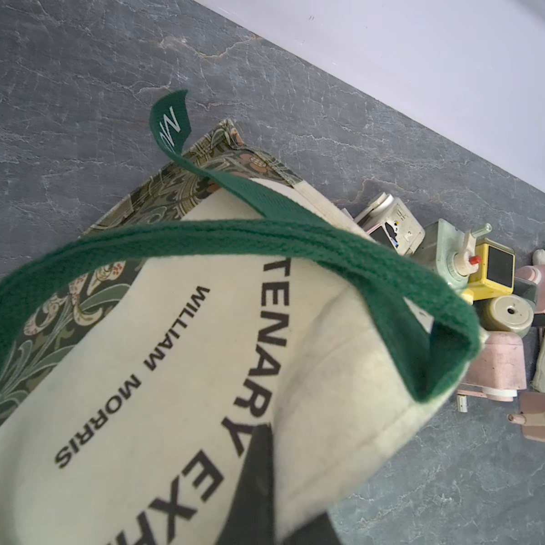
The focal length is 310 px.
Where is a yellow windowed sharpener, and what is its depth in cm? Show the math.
Pixel: (491, 282)
Endpoints: (487, 298), (499, 244)
Size in pixels = sqrt((499 - 487)**2 + (298 - 244)**2) = 55 px
Real size ~ 6.5 cm
Depth = focal length * real size / size in pixels = 310 * 6.5 / 55 = 36.6 cm
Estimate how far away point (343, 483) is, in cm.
6.7
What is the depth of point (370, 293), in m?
0.09
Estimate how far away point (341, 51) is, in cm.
41.7
